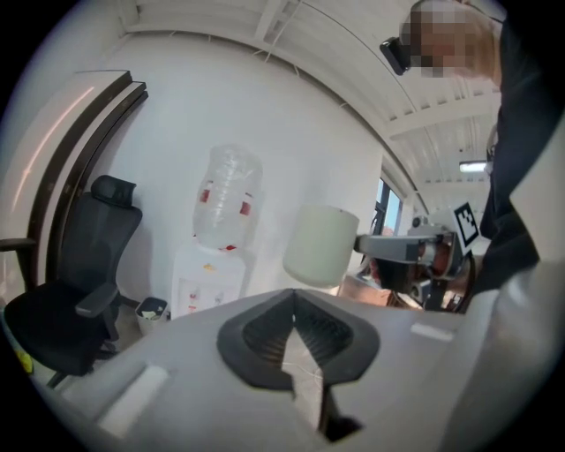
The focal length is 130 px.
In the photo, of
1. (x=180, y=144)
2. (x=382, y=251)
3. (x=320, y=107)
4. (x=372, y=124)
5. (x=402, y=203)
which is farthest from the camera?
(x=402, y=203)

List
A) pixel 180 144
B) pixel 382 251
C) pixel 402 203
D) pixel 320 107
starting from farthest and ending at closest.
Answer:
pixel 402 203, pixel 320 107, pixel 180 144, pixel 382 251

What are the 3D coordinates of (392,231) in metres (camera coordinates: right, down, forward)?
(2.304, 0.157, 2.446)

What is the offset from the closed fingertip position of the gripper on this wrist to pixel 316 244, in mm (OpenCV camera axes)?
(25, -31, 33)

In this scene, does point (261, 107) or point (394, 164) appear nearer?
point (261, 107)

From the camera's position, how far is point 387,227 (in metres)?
2.334

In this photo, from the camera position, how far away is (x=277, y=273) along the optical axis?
1.073 m

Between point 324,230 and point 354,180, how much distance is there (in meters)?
1.522

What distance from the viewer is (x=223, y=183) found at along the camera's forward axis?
0.512m

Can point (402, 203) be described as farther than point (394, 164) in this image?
Yes

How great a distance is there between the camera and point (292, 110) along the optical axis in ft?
3.309

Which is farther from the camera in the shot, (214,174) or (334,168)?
(334,168)

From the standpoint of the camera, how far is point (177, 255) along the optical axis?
420 millimetres

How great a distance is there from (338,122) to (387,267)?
1692 mm

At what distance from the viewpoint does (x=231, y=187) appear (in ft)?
1.726

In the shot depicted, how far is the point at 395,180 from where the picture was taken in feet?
6.967

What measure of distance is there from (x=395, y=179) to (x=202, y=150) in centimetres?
306.2

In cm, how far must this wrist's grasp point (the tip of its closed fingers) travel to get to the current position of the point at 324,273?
5.0

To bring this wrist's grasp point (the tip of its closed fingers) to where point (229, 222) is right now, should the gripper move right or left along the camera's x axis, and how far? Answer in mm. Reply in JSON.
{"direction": "left", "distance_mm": 253}

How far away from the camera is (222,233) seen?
1.768 feet

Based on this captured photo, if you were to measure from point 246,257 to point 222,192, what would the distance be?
586mm

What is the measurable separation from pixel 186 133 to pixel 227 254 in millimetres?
907

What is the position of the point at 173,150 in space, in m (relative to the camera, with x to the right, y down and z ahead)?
(-0.779, -0.511, 0.679)

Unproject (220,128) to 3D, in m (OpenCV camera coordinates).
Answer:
(-0.490, -0.711, 0.794)

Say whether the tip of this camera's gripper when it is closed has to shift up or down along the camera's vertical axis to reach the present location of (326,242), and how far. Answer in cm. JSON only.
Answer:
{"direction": "up", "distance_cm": 3.4}

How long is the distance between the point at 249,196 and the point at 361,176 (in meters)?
1.438

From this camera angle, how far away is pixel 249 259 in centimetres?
96.8
